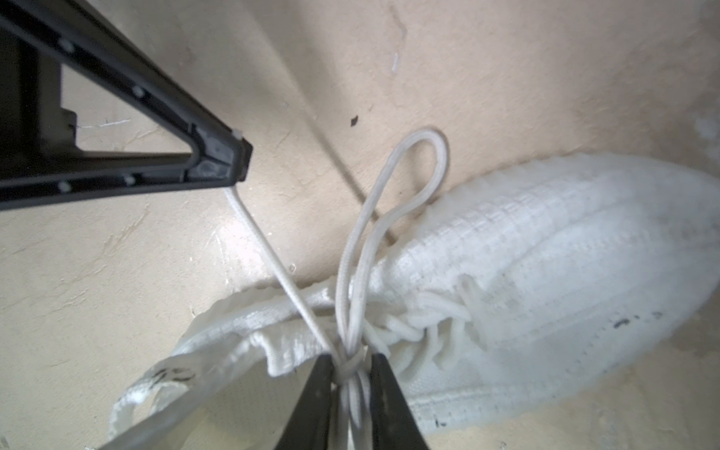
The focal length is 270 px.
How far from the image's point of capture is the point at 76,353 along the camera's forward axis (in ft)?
0.572

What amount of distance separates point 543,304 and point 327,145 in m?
0.117

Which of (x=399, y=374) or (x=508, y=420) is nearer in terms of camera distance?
(x=399, y=374)

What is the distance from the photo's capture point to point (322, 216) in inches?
5.70

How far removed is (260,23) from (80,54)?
100 mm

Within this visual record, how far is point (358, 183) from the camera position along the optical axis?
141mm

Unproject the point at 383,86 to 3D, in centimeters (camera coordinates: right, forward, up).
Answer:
(1.2, 13.6, 6.6)

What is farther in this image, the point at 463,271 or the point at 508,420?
the point at 508,420

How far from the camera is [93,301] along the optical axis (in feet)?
0.557

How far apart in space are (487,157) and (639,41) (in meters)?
0.076

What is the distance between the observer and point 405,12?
13.2 centimetres

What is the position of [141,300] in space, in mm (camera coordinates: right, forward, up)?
(-138, 165, -44)

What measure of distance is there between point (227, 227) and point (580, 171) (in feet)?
0.553

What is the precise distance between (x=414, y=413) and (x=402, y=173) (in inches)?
3.94

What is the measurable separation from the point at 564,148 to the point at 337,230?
11.4cm

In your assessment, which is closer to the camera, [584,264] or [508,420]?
[584,264]

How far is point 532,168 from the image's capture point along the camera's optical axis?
0.376 feet

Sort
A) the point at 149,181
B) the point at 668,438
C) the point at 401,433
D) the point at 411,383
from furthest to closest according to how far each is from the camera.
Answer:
the point at 668,438 → the point at 411,383 → the point at 149,181 → the point at 401,433

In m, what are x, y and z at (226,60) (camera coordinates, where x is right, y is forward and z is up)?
(-0.075, 0.147, 0.086)

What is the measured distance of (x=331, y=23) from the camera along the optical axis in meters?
0.137

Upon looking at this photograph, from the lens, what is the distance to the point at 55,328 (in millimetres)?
176

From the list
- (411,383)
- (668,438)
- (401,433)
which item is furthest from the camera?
(668,438)

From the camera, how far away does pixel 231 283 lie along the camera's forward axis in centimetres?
15.5
